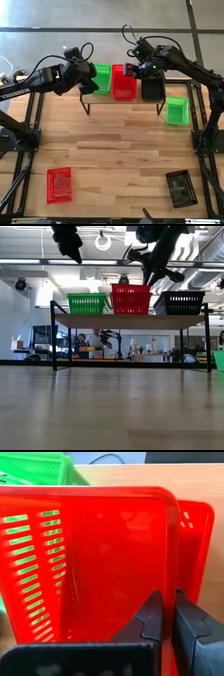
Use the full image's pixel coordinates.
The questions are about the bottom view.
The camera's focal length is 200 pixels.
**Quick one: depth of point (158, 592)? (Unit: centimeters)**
About 10 centimeters

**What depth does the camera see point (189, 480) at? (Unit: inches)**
About 7 inches

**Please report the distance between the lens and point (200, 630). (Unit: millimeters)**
About 60 millimeters

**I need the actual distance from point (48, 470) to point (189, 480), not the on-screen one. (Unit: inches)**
About 5 inches

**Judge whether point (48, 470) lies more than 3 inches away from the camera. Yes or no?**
Yes

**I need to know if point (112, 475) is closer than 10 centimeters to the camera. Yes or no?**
No

